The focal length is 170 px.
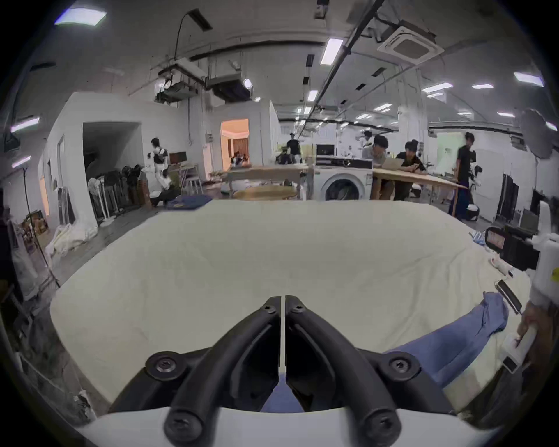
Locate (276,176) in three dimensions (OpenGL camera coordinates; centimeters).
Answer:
(-3.2, 45.8, -156.7)

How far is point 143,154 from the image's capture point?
3236mm

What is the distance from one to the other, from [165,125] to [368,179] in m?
5.775

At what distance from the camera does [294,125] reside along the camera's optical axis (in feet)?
23.114

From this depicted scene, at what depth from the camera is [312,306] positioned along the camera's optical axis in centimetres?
29.8

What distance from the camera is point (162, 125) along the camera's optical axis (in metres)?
3.691

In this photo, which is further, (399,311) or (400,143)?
(400,143)

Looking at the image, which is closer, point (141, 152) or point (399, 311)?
point (399, 311)

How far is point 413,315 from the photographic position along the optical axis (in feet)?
0.766

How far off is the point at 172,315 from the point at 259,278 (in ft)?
0.704

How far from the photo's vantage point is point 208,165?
5.574m

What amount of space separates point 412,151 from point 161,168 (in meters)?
4.590

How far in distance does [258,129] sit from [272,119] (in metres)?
0.827

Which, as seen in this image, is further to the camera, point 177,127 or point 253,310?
point 177,127

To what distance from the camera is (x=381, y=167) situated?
1802 millimetres

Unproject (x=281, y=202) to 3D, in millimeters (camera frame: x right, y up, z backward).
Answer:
(12, 134, -1009)

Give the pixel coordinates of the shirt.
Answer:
[453, 341]

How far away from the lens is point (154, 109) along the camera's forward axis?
3.208 meters
